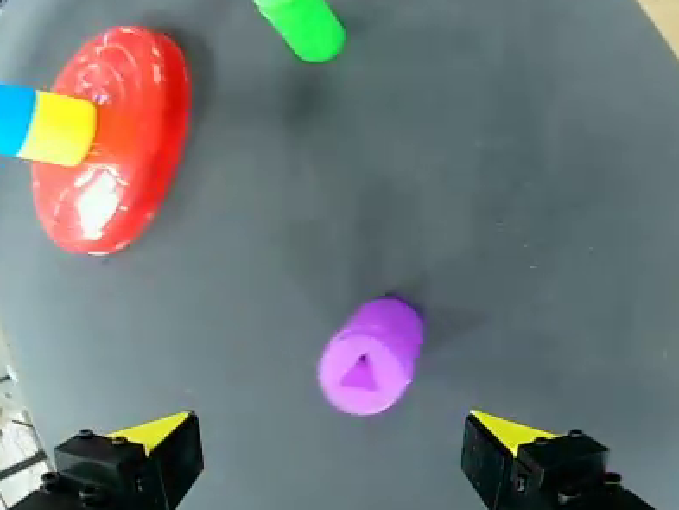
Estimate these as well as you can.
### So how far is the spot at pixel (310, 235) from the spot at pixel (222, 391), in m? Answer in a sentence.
A straight line from the spot at pixel (310, 235) to the spot at pixel (222, 391) would be 0.111 m long.

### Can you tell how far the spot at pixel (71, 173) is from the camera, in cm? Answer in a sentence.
From the lens, the spot at pixel (71, 173) is about 20.3 cm away.

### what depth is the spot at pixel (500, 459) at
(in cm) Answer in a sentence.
The distance from the camera to the spot at pixel (500, 459) is 7.4 cm.

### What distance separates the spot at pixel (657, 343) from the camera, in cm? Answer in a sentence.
Along the camera's viewing axis, the spot at pixel (657, 343) is 12.7 cm out.

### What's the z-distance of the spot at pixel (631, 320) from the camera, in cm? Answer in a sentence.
From the viewpoint of this photo, the spot at pixel (631, 320) is 13.2 cm away.

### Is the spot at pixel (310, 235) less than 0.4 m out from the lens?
Yes.

